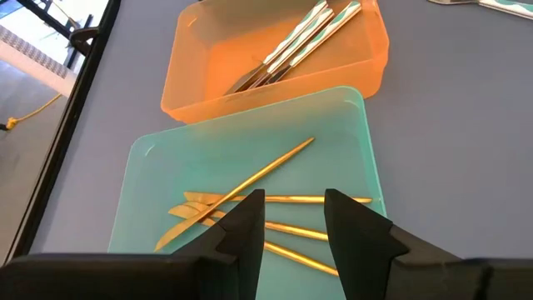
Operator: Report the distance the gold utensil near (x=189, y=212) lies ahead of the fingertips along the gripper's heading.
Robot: 17.2 cm
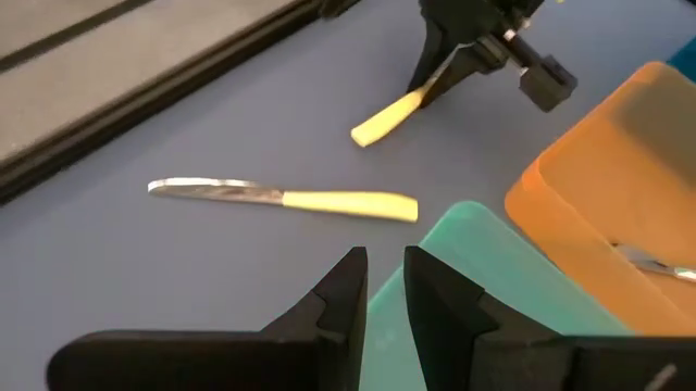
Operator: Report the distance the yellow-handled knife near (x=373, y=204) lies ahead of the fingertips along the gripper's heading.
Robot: 16.7 cm
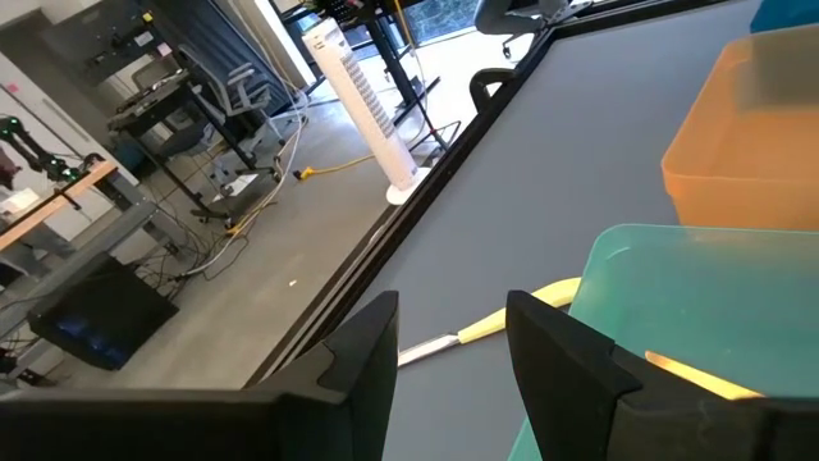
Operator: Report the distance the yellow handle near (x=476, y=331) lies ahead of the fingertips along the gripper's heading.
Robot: 18.4 cm
